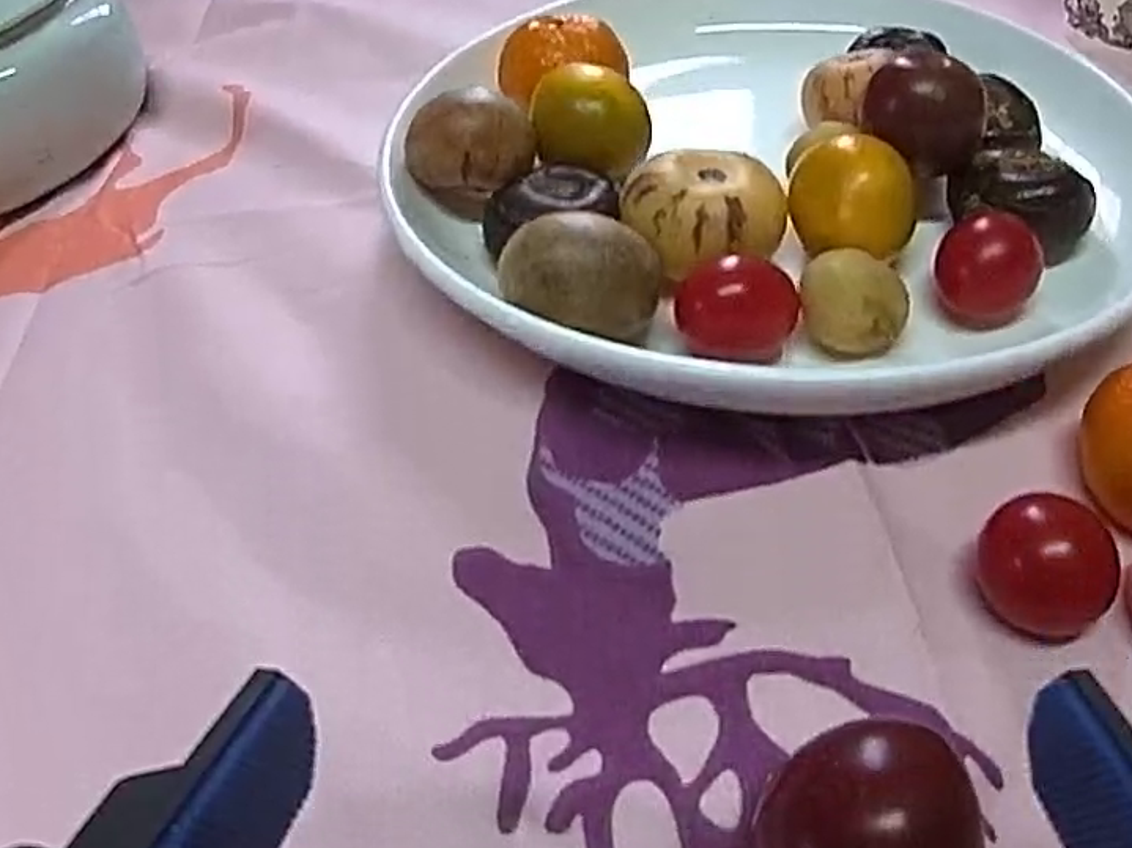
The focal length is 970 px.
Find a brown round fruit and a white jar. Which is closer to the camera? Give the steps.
Brown round fruit: at (584, 274), depth ≈ 22.8 cm
White jar: at (7, 82), depth ≈ 30.2 cm
Comparison: 22.8 < 30.2
Closer: brown round fruit
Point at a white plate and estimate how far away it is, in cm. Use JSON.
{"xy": [725, 46], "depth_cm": 36.8}
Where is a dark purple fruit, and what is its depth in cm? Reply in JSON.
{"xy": [1039, 189], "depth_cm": 26.3}
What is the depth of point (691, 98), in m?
0.349
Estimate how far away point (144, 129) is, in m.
0.370
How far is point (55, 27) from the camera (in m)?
0.316
